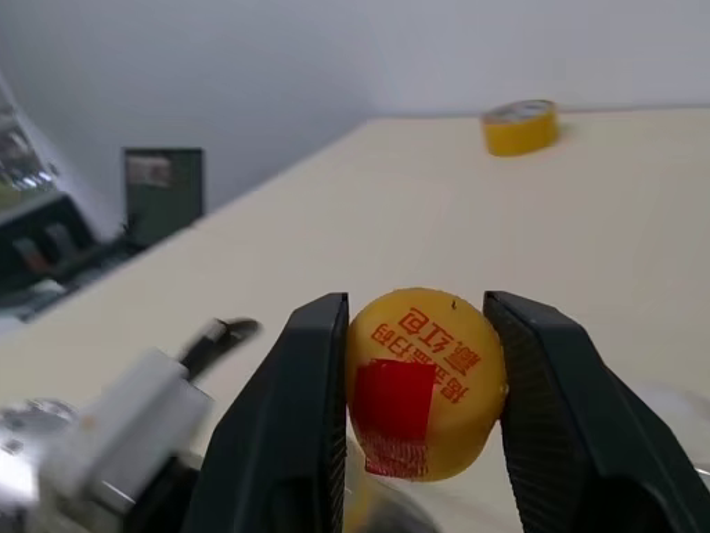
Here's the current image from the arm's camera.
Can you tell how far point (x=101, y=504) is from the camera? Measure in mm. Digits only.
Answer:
149
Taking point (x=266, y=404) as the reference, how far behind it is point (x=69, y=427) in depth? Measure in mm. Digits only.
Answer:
85
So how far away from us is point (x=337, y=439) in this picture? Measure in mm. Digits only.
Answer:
69
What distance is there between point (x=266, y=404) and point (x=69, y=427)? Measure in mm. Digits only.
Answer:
111
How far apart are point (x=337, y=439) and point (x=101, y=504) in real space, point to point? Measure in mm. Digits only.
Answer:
112
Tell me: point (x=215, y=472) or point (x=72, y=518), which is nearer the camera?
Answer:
point (x=215, y=472)
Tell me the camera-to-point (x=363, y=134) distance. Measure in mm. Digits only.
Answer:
871
